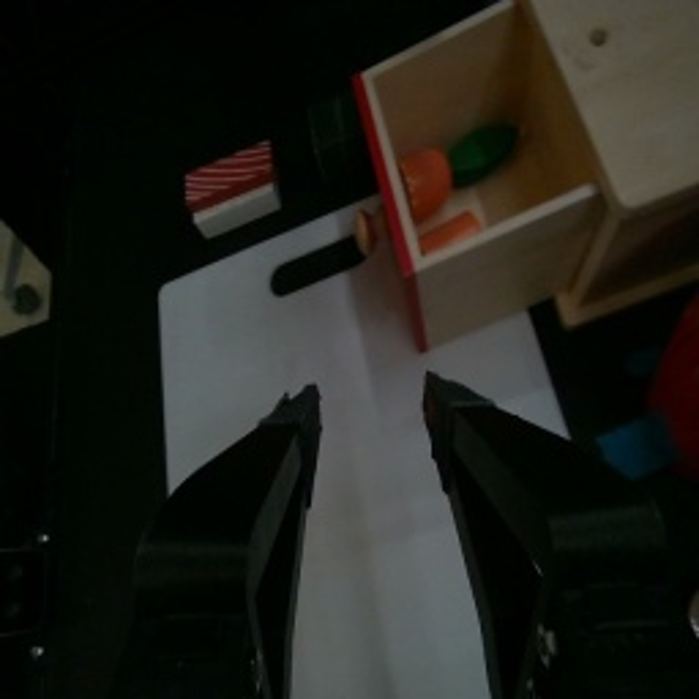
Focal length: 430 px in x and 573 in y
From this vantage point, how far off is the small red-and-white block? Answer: 34.9 centimeters
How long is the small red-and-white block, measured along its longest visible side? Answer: 7.7 centimeters
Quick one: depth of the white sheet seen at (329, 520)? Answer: 28.8 centimeters
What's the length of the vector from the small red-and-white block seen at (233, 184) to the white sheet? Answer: 21.3 centimeters
